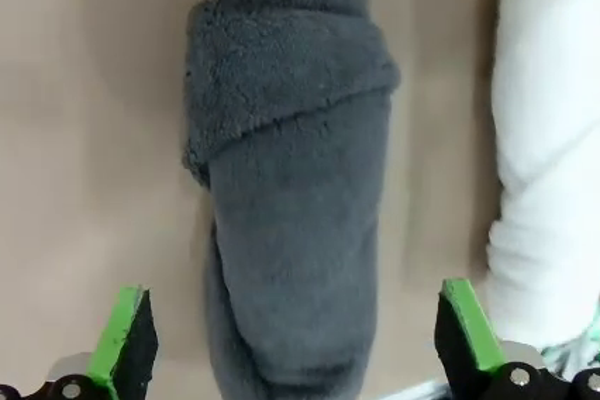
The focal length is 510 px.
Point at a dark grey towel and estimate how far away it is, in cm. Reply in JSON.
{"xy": [289, 188], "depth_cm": 17.5}
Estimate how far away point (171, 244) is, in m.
0.238
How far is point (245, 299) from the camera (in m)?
0.196
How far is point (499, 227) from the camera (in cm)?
28.2
